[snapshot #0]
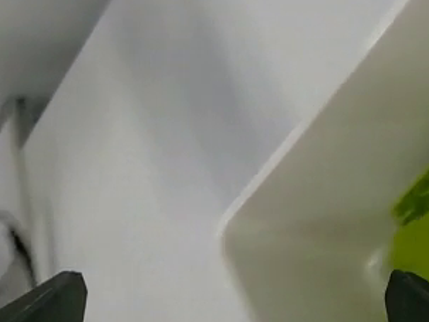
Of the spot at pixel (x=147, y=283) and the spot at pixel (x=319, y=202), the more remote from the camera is the spot at pixel (x=147, y=283).
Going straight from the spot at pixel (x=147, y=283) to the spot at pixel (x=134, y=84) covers 179 mm.
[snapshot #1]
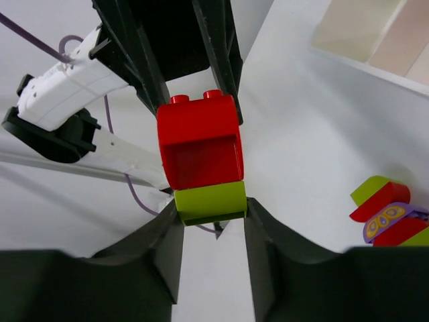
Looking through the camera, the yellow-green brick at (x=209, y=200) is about 121 mm away.
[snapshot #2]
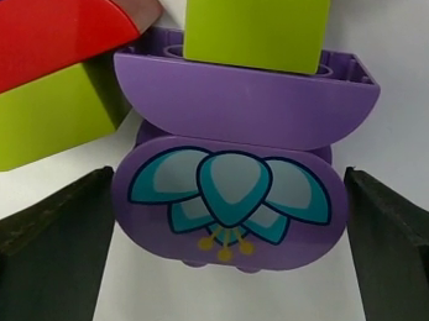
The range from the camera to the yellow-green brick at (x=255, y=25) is 105 mm.
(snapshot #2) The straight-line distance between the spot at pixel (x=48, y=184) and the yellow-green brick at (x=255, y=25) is 95 mm.
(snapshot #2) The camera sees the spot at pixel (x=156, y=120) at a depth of 117 mm.
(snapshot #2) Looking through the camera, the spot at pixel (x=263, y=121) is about 114 mm away.
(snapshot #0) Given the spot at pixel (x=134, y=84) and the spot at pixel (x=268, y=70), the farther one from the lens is the spot at pixel (x=134, y=84).
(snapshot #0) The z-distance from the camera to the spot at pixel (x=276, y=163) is 213 mm.
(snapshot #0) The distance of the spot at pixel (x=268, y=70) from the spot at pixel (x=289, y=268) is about 166 mm.
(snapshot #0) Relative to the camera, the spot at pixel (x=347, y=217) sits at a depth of 244 mm.
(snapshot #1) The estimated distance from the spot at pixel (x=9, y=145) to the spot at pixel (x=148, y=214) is 603 mm.
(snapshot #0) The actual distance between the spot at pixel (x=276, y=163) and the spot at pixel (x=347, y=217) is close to 53 mm.
